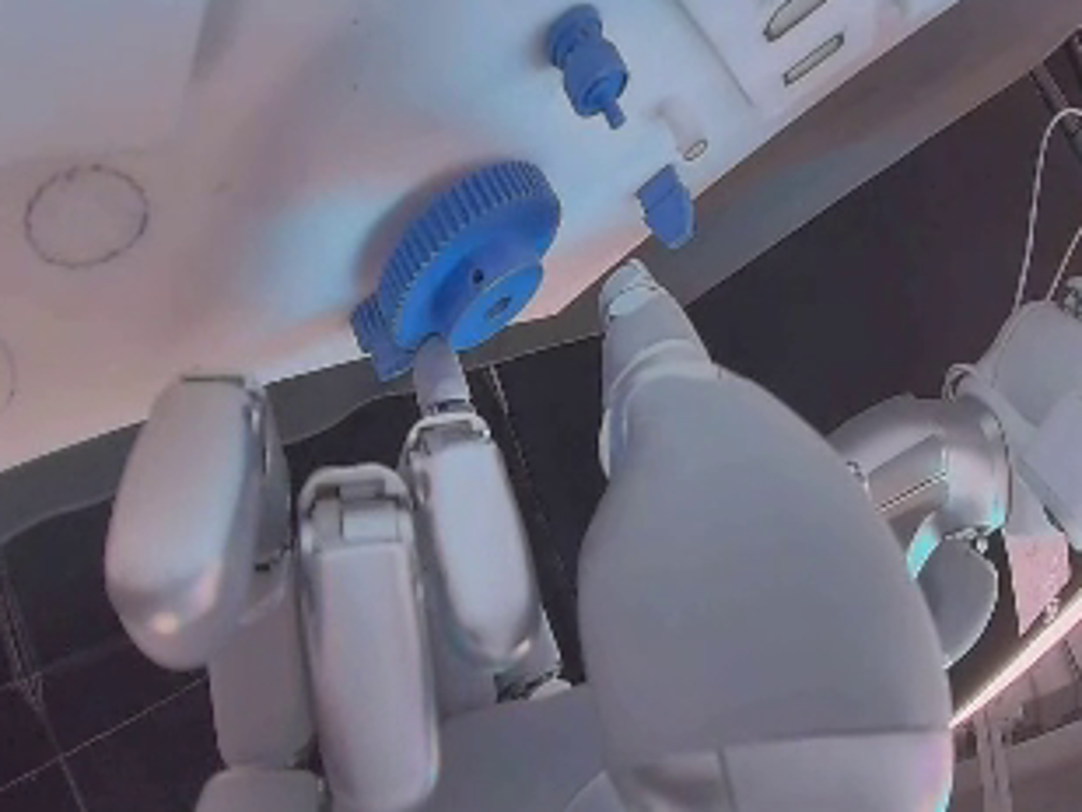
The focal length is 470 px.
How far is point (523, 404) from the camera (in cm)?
99.9
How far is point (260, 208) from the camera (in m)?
0.088
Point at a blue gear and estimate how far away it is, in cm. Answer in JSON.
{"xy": [467, 267], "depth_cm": 13.3}
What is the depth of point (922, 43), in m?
0.182
